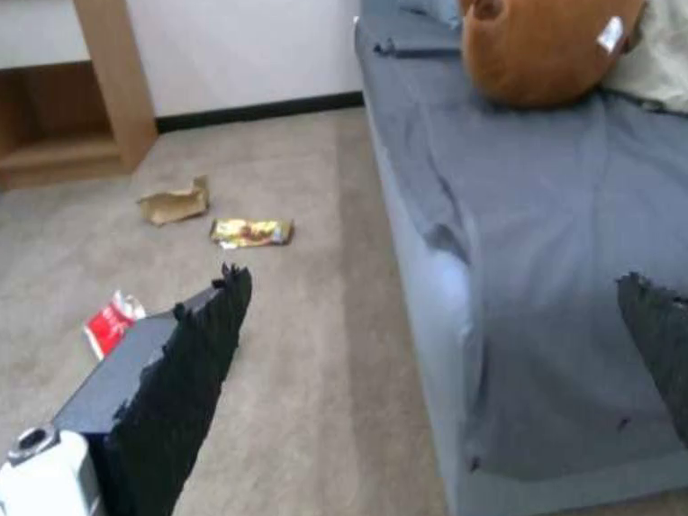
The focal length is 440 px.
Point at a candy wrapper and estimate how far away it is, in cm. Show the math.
Location: (233, 234)
Opposite edges: (210, 234), (292, 234)
Size in the image = 292 - 210 = 82 px
Physical size ≈ 20.7 cm
Distance = focal length × physical size / size in the image = 440 × 20.7 / 82 = 111.1 cm
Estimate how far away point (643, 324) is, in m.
0.113
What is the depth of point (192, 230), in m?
1.149
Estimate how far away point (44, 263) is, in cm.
107.0
